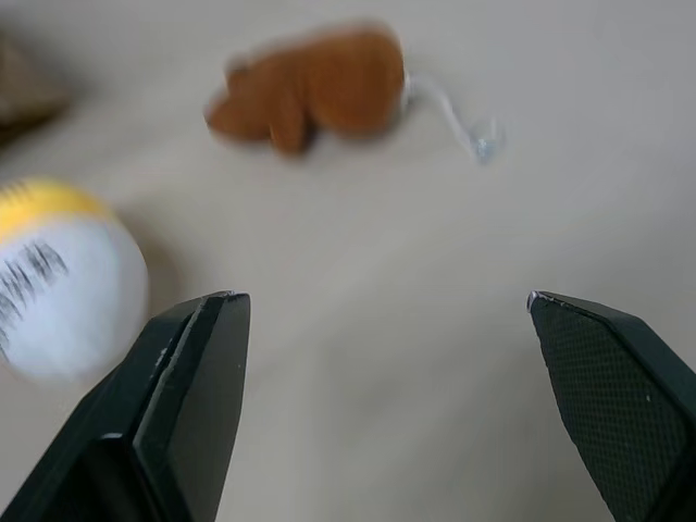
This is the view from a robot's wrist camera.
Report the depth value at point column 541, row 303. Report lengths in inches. Point column 541, row 303 sits about 3.9 in away.
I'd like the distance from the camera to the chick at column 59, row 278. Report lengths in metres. 0.150 m from the camera.
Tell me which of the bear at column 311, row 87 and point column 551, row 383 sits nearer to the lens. It's point column 551, row 383.
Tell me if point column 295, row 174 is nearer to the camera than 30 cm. yes
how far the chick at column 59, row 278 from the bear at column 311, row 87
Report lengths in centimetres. Close to 14.6 cm.
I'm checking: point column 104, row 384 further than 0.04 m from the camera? yes
